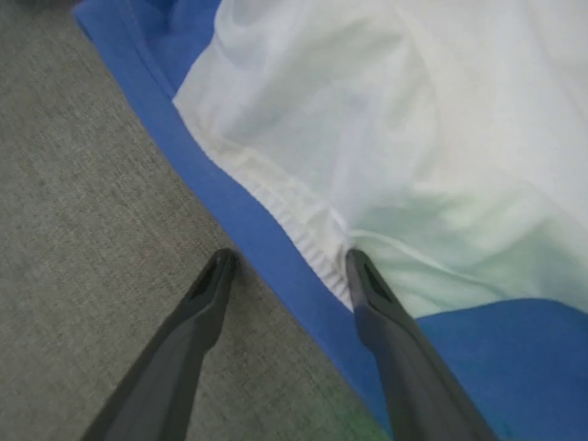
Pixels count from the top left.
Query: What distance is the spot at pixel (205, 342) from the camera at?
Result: 0.079 m
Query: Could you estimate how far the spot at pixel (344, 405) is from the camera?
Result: 0.094 m
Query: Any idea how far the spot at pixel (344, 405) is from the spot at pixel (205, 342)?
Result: 0.048 m
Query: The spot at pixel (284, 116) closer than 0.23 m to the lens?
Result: Yes
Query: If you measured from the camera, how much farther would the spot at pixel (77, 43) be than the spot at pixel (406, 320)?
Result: 0.038 m
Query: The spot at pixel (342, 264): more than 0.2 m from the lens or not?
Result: No
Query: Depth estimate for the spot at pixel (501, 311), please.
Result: 0.091 m
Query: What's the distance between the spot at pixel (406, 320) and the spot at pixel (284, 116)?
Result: 0.067 m
